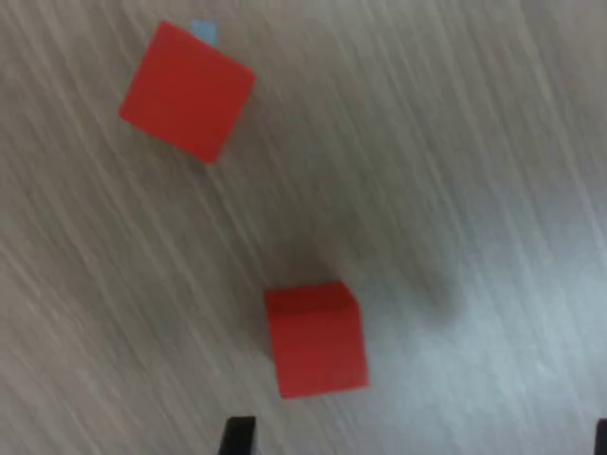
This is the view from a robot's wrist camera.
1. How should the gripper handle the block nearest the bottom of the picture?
Grasp it gently by opposite sides.
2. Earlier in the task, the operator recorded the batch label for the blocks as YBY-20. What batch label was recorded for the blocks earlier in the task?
The recorded batch label was YBY-20.
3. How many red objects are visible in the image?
There are two red objects visible.
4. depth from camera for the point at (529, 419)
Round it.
Approx. 20 cm
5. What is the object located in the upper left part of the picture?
A red cube
